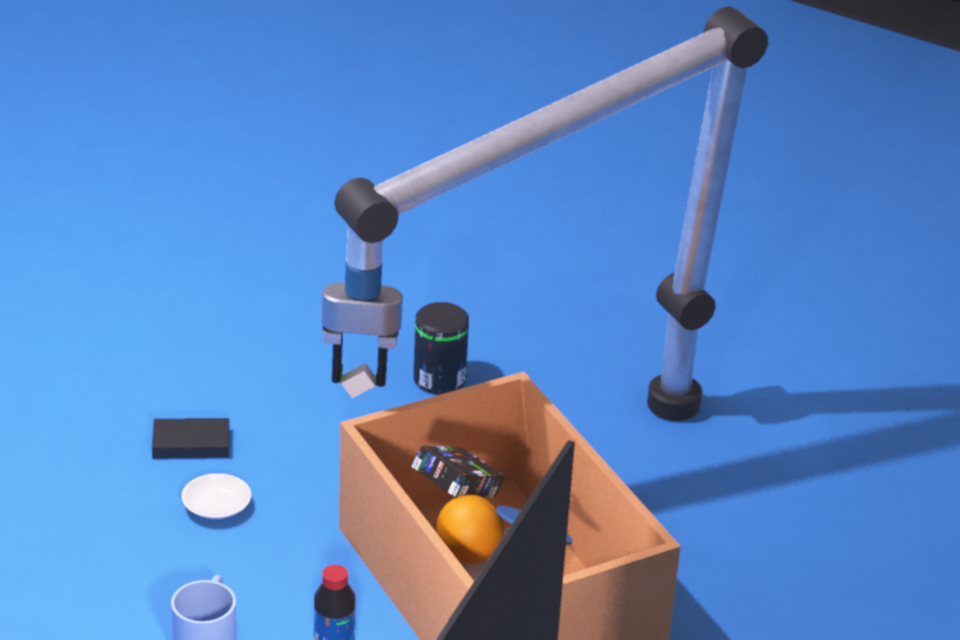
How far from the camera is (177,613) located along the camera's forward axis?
269.1 cm

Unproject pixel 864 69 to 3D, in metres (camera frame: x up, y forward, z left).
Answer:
(0.439, 4.041, -0.673)

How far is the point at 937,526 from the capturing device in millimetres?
3011

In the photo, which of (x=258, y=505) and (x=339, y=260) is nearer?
(x=258, y=505)

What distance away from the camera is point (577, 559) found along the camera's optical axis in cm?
291.9

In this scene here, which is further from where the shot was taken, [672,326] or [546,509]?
[672,326]

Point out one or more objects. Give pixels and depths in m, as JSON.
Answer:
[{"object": "bottle", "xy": [334, 606], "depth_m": 2.696}, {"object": "box", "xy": [458, 471], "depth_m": 2.757}]

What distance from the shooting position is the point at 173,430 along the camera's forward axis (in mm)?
3072

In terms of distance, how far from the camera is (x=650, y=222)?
11.791 ft

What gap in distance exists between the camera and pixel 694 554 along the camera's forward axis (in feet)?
9.653

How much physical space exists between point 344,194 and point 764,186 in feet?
3.685

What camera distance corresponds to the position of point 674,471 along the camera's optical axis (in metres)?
3.081

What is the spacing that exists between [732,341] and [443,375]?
44.8 centimetres

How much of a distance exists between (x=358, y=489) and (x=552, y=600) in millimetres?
433

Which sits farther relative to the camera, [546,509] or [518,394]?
[518,394]

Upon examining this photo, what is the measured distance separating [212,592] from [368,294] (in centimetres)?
40.4

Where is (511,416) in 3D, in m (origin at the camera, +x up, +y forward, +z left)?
(-0.125, 2.978, -0.041)

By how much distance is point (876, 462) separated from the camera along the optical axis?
3.117 meters
